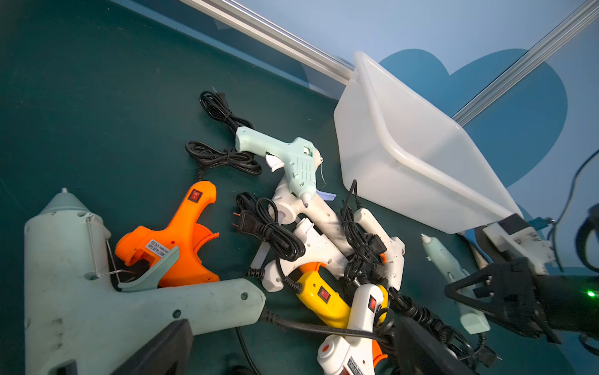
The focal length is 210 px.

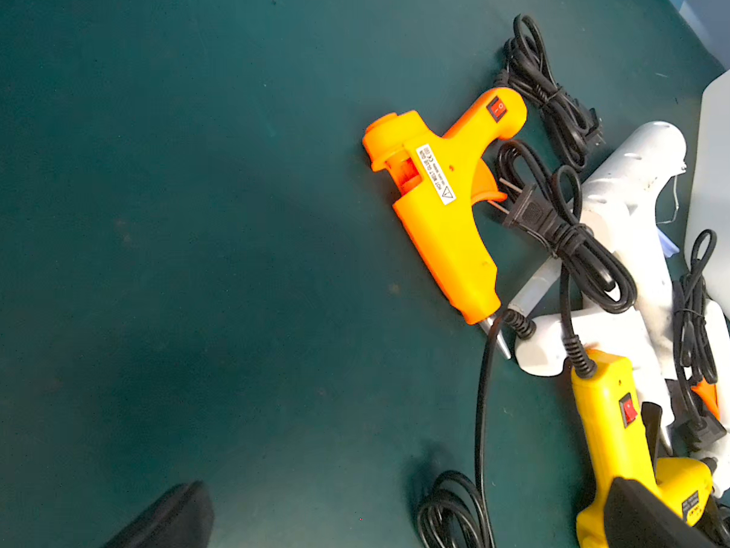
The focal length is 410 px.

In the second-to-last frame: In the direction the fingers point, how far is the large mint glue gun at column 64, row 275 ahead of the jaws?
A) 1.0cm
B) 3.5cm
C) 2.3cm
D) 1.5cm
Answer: B)
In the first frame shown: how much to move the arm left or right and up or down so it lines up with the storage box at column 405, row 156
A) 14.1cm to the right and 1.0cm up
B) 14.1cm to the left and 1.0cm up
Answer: A)
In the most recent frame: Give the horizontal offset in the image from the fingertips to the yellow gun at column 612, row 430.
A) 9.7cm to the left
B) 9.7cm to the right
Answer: B)
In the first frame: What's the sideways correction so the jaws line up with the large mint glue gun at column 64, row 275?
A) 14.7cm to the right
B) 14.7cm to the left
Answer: B)
